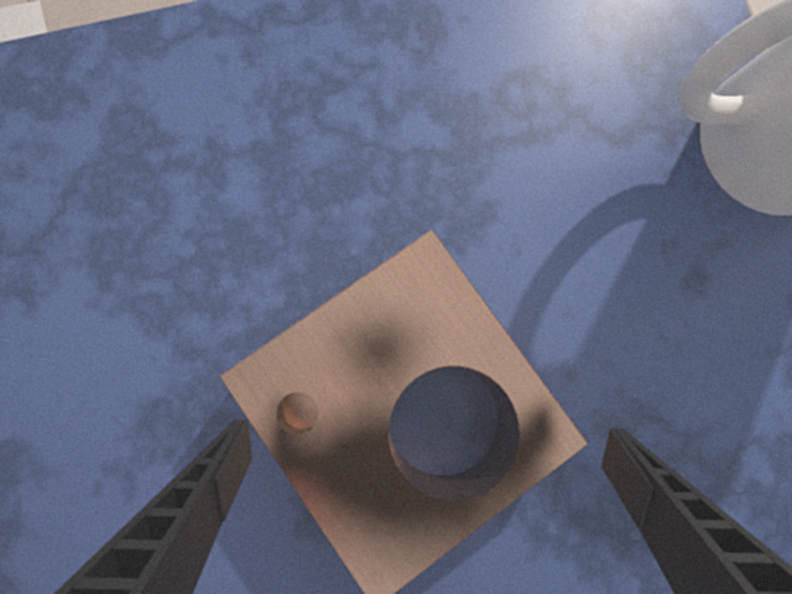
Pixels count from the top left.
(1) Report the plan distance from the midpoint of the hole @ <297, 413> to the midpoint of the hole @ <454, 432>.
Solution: Roughly 5.2cm
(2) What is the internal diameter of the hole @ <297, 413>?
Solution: Roughly 1.4cm
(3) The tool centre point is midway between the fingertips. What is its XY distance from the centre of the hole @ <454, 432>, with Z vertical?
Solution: Roughly 1.1cm
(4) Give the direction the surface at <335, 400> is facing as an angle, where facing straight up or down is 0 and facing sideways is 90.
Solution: Roughly 0 degrees
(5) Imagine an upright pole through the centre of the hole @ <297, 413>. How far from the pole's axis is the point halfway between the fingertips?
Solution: Roughly 4.0cm
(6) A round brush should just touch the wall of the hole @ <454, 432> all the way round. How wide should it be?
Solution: Roughly 4.3cm
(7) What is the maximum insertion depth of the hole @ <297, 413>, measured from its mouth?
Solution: Roughly 1.0cm
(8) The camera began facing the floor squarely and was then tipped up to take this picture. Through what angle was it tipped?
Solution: Roughly 6 degrees
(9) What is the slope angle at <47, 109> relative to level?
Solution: Roughly 0 degrees
